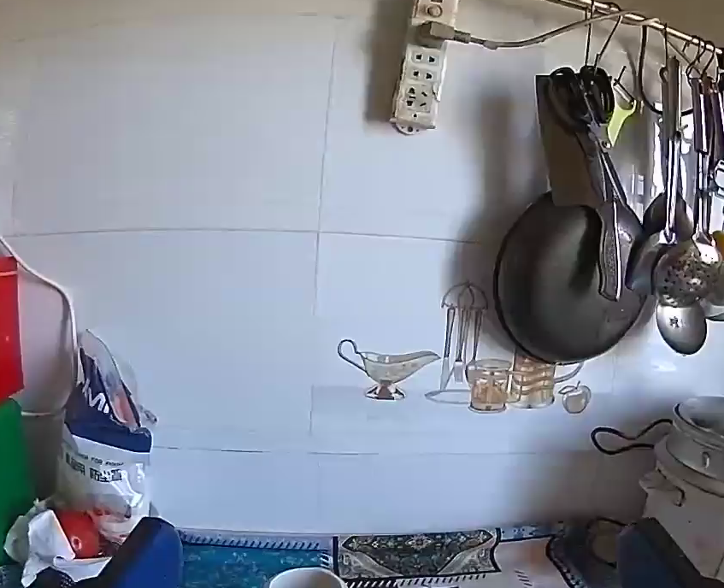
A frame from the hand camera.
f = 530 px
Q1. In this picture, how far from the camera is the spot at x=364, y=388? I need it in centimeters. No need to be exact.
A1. 70 centimeters.

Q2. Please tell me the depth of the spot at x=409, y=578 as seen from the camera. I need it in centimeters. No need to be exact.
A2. 67 centimeters.

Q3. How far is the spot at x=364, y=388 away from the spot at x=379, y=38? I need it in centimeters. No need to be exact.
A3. 47 centimeters.

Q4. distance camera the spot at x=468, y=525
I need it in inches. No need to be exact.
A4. 29 inches.

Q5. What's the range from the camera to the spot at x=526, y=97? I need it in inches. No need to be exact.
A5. 26 inches.

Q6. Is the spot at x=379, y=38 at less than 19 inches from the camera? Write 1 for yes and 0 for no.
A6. 0

